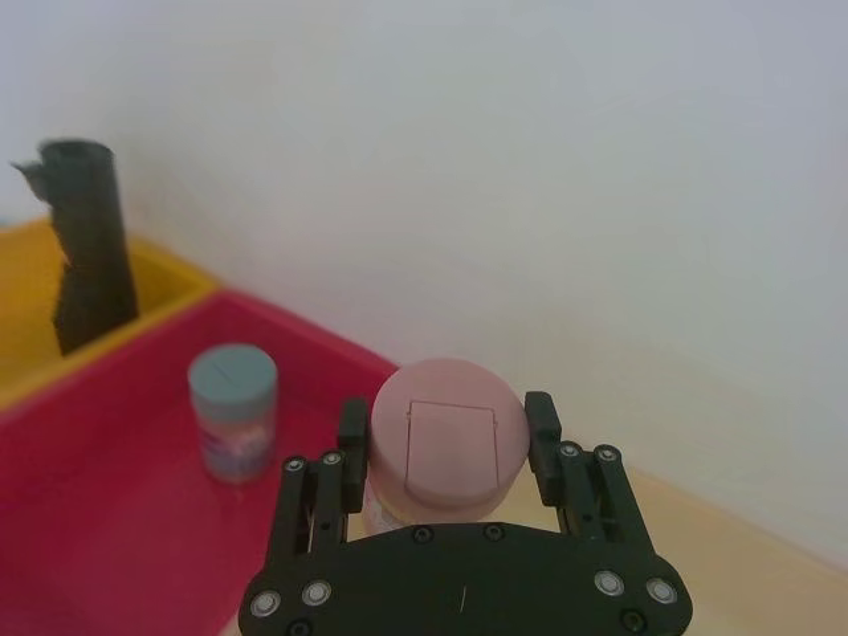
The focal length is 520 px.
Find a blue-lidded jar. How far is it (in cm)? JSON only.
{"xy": [231, 376], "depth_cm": 30.1}
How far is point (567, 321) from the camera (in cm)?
29.1
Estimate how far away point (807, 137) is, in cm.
20.4
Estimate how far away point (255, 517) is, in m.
0.320
